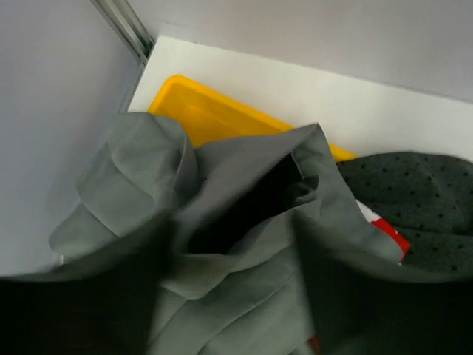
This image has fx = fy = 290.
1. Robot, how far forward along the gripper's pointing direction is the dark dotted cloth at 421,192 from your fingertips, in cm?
Looks like 10.5 centimetres.
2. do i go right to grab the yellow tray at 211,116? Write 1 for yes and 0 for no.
0
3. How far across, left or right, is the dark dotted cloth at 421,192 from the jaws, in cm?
Approximately 19.6 centimetres right.
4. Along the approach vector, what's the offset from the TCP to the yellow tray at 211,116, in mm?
About 272 millimetres along the axis.
